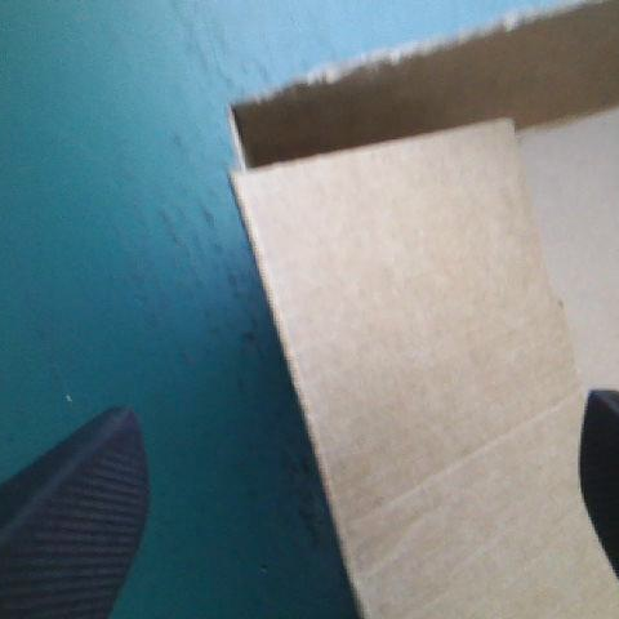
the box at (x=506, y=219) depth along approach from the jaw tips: 0.081 m
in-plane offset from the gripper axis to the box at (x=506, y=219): 0.044 m right, then 0.021 m up
